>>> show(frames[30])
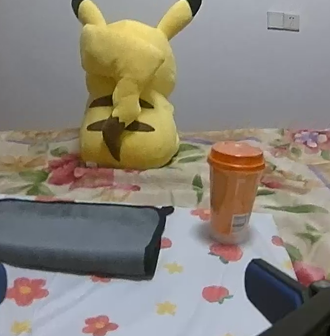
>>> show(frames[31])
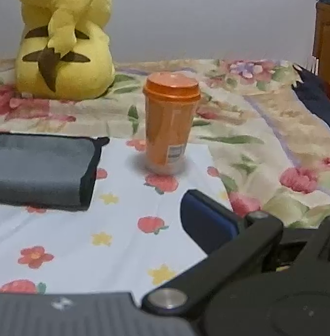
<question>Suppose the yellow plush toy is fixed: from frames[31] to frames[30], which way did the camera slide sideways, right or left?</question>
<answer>left</answer>
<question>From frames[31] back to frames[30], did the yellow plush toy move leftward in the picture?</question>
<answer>no</answer>
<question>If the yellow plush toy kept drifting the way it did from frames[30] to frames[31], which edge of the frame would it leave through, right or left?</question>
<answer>left</answer>
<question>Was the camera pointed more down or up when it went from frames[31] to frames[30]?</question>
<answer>up</answer>
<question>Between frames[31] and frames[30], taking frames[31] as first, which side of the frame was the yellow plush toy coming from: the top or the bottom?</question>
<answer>the top</answer>
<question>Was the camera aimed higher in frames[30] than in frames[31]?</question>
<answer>yes</answer>
